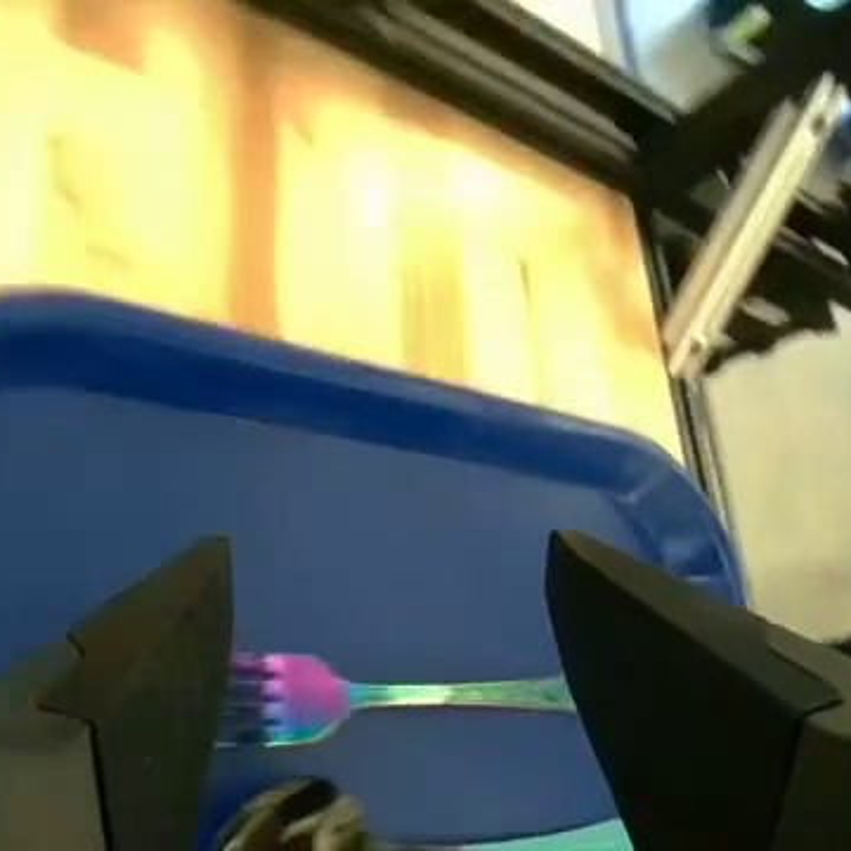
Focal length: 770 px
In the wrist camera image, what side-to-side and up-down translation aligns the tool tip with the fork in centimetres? 1.8 centimeters to the left, 8.9 centimeters down
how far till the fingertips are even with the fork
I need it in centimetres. About 8.2 centimeters
